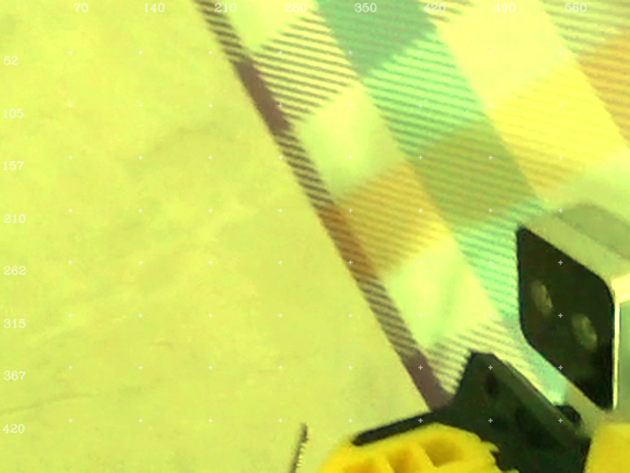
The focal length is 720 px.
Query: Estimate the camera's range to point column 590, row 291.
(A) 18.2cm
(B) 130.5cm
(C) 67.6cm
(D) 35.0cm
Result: (A) 18.2cm
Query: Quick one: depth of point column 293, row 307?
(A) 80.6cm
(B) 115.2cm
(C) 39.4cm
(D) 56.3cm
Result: (D) 56.3cm
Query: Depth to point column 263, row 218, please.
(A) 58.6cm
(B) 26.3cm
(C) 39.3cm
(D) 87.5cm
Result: (A) 58.6cm
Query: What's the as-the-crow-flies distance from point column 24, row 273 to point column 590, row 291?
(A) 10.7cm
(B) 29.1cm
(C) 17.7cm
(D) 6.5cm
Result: (B) 29.1cm
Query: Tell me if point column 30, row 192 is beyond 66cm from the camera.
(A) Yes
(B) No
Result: (B) No
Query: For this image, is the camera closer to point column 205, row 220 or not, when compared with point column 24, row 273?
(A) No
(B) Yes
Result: (A) No
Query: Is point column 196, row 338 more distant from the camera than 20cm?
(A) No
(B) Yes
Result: (B) Yes
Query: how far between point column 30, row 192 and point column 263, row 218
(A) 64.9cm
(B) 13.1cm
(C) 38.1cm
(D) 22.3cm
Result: (D) 22.3cm
